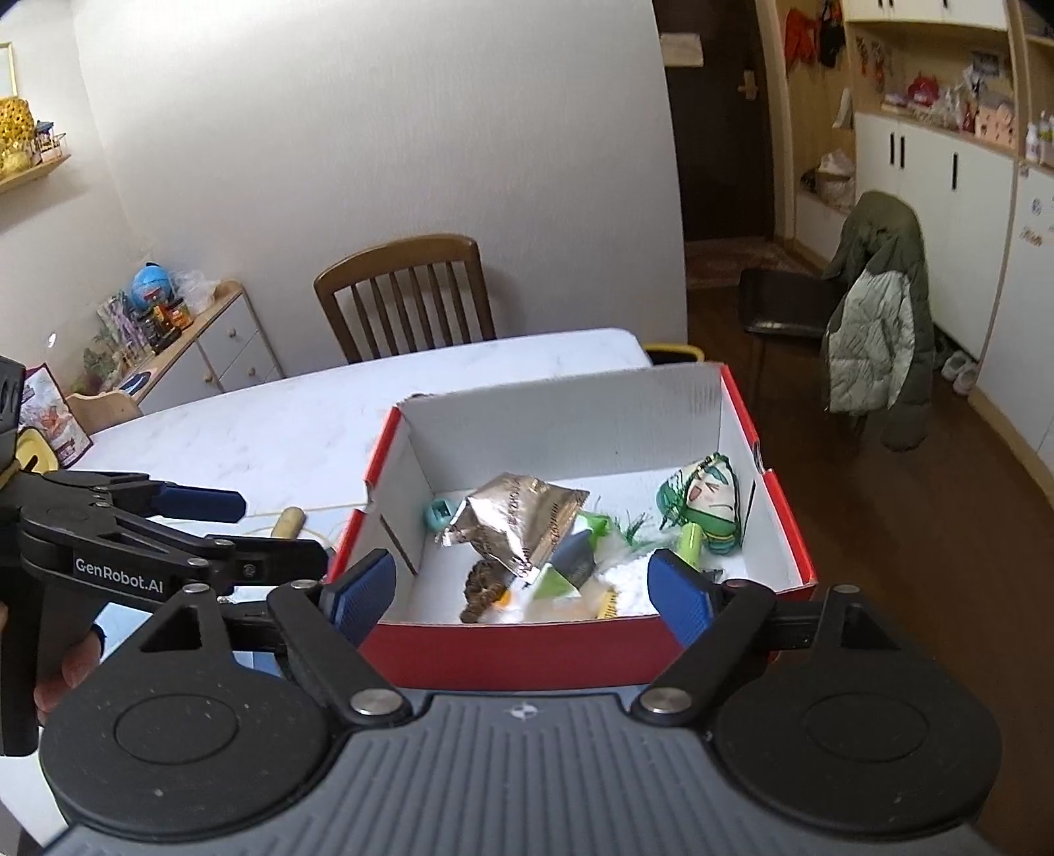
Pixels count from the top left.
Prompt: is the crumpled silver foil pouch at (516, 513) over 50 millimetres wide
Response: Yes

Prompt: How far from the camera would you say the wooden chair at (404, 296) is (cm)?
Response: 126 centimetres

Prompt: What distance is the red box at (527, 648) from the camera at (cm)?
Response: 25 centimetres

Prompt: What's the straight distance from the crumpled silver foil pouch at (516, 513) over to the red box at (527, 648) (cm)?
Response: 11 centimetres

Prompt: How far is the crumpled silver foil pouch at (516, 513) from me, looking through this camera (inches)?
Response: 14 inches

